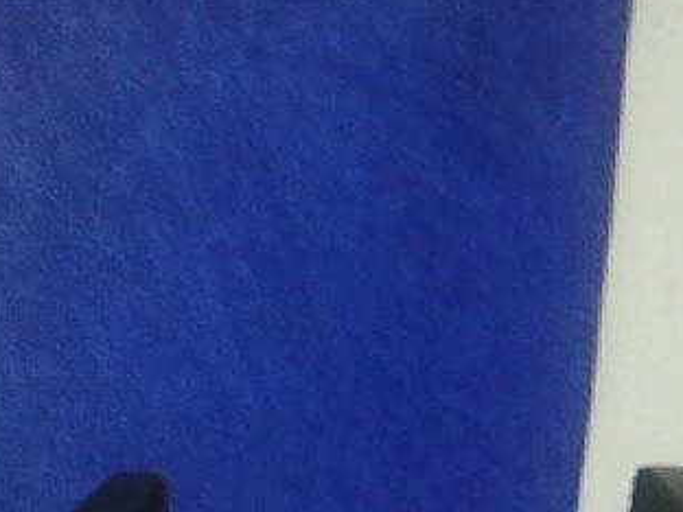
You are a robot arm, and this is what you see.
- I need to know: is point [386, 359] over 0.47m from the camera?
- no
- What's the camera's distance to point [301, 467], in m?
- roughly 0.330m
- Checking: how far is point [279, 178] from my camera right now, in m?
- roughly 0.316m
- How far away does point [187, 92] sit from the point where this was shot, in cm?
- roughly 32.3cm
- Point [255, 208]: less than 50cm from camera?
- yes
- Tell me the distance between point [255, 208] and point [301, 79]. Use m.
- roughly 0.040m
